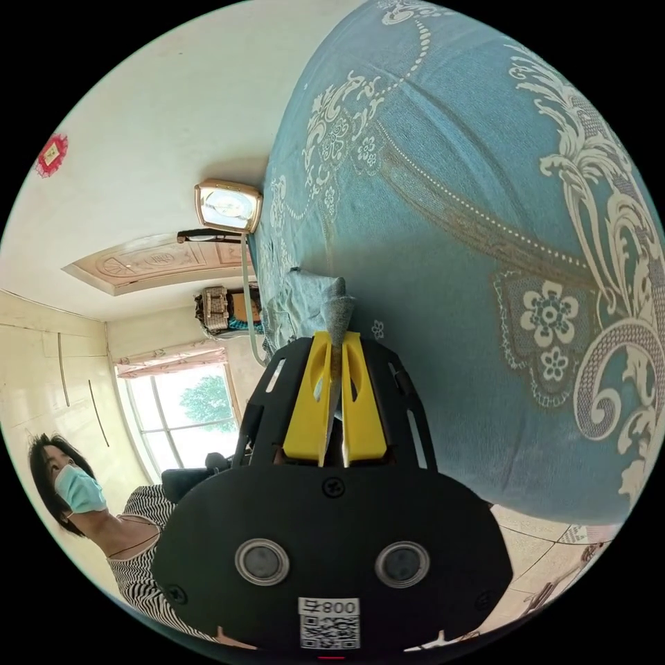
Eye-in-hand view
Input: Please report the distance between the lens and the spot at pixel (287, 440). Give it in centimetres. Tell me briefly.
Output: Roughly 6.2 cm.
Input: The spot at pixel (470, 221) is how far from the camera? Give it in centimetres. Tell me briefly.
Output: Roughly 10.0 cm from the viewpoint.
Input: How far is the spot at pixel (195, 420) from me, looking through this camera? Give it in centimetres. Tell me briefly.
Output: Around 269.1 cm.
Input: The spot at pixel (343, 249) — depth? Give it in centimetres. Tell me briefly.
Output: The spot at pixel (343, 249) sits about 25.2 cm away.
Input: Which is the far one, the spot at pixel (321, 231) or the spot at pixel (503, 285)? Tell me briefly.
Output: I'd go with the spot at pixel (321, 231).
